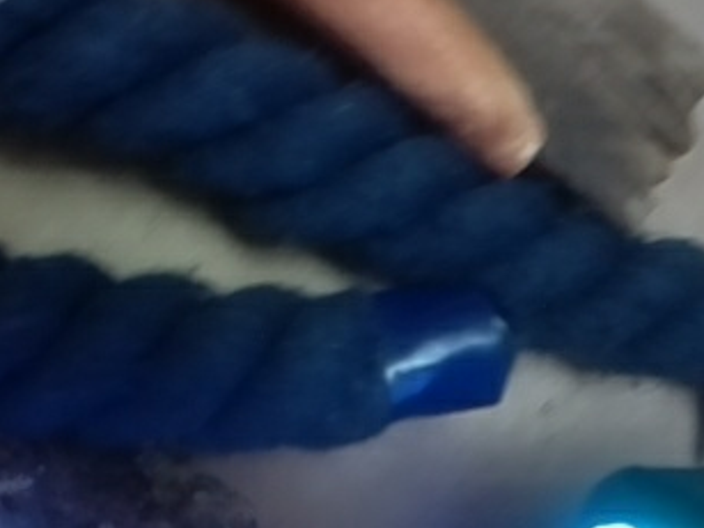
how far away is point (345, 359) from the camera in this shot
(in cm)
7.6 cm
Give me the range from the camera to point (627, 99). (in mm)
86 mm
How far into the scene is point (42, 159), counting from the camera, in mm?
87 mm
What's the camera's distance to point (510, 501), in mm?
98 mm
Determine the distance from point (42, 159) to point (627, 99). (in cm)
6.7 cm
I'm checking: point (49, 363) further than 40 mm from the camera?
Yes
